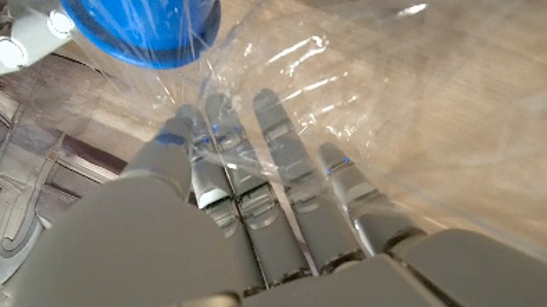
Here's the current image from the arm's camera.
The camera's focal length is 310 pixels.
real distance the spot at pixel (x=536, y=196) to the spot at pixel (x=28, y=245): 920 mm
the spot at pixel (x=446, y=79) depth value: 192 mm
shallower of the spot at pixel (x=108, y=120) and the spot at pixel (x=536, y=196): the spot at pixel (x=536, y=196)
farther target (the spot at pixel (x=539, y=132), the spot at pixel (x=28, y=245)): the spot at pixel (x=28, y=245)
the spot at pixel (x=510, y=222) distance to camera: 348 mm
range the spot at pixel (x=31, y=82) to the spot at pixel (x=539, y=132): 1002 mm
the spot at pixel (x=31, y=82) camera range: 785 mm
